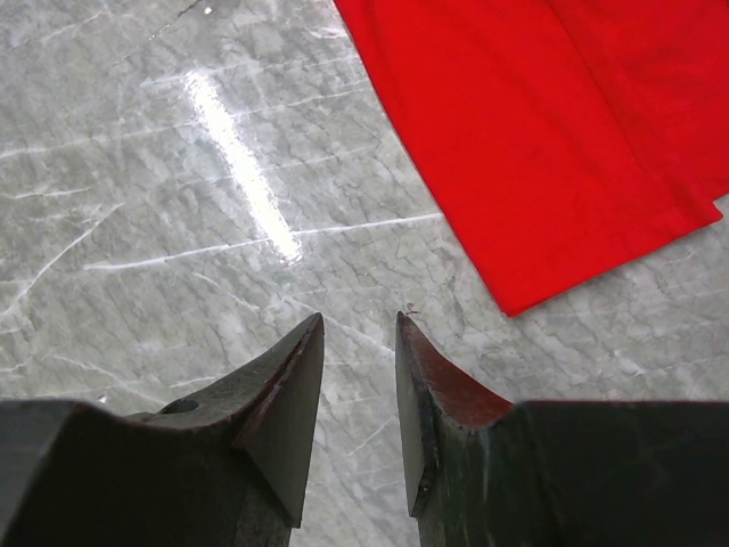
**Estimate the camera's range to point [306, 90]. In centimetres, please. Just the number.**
25.3

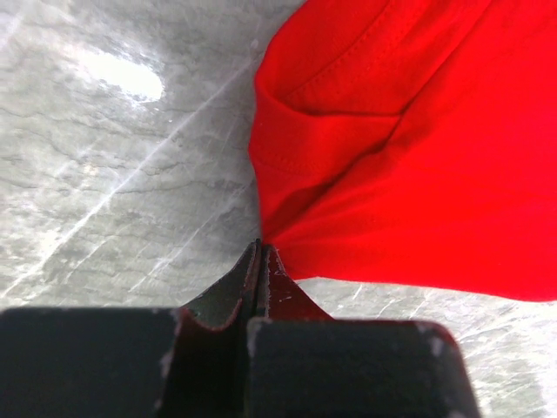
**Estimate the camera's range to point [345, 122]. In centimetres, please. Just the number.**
12.5

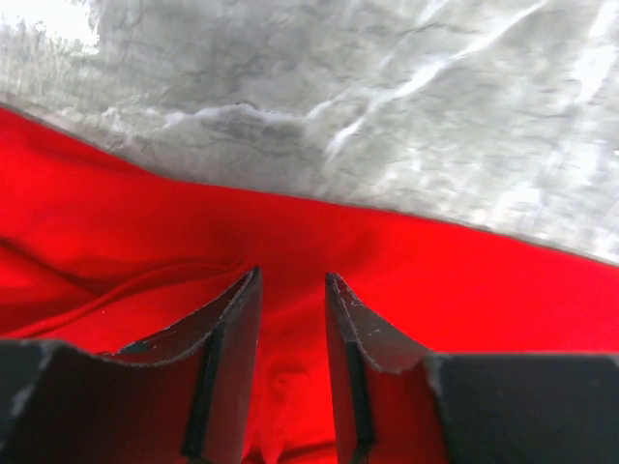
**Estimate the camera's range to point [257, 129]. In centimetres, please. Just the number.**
14.3

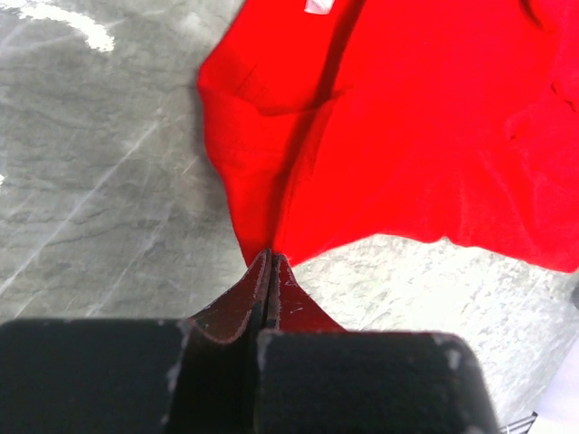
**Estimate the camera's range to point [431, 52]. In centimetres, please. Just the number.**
22.0

